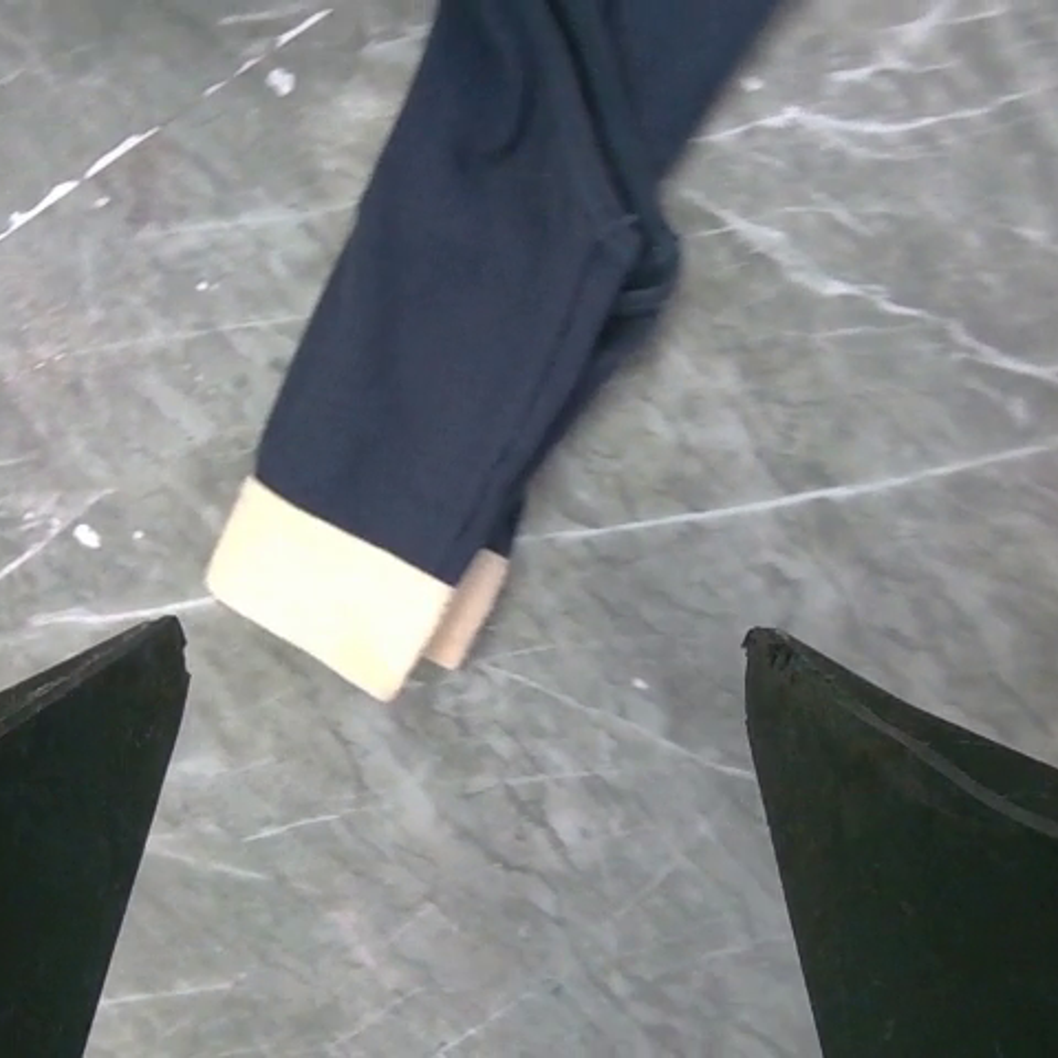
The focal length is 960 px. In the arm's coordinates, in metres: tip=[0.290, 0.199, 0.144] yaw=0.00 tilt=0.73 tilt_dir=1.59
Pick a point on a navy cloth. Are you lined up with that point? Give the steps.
Navy cloth: pixel (505, 270)
Spot straight below the gripper: (480, 541)
Error right in the image: about 0.007 m
Error up in the image: about 0.070 m
Image right, in the arm's axes = (cos(yaw), sin(yaw)) = (cos(0.00), sin(0.00)) = (1.000, 0.000)
Image up, in the arm's axes = (-sin(yaw), cos(yaw)) = (0.000, 1.000)
Move = error right * image right + error up * image up = 0.007 * (1.000, 0.000) + 0.070 * (0.000, 1.000) = (0.007, 0.070) m
New position = tip + move = (0.290, 0.199) + (0.007, 0.070) = (0.297, 0.269) m
Length of the move = sqrt(0.007^2 + 0.070^2) = 0.070 m
Lined up (within 0.02 m)? 0.070 >= 0.02, so no
